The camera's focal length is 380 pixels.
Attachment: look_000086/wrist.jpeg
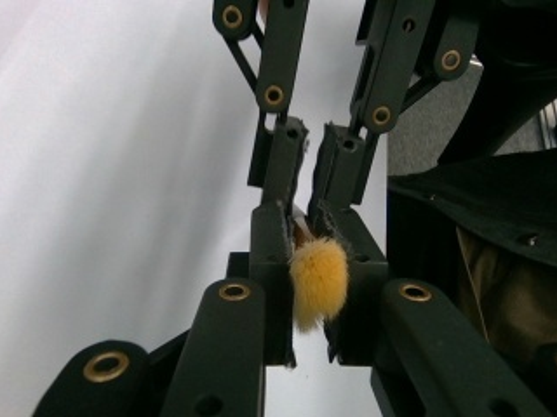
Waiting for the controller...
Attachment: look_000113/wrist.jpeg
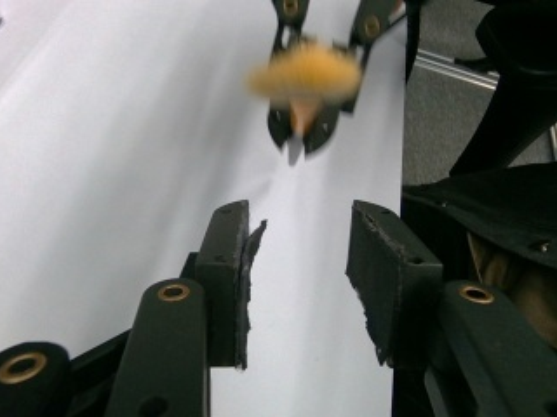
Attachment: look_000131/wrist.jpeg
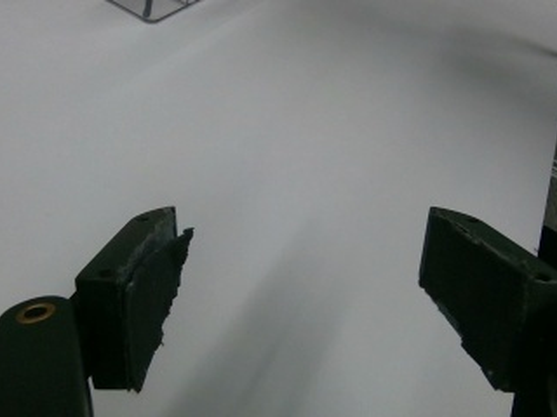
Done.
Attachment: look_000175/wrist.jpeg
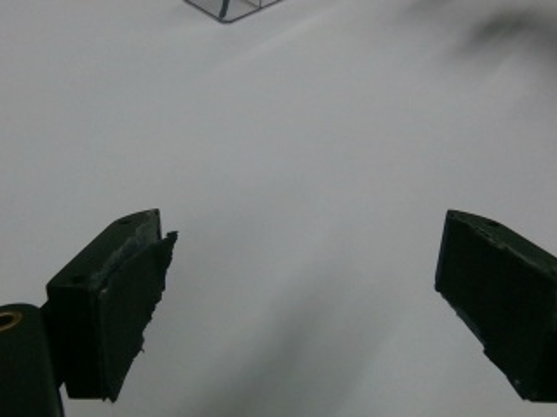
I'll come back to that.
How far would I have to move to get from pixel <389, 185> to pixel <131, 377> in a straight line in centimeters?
17.6 cm.
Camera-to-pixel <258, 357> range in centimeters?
16.6 cm.
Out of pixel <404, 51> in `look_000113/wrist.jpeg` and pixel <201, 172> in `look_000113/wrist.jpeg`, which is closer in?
Pixel <201, 172> in `look_000113/wrist.jpeg`.
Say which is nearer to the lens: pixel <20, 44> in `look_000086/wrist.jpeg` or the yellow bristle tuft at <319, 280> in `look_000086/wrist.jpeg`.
The yellow bristle tuft at <319, 280> in `look_000086/wrist.jpeg`.
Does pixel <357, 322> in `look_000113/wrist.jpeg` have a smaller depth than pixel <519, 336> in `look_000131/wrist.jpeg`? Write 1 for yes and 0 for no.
0
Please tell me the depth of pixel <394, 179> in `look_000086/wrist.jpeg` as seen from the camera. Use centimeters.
46.3 cm.
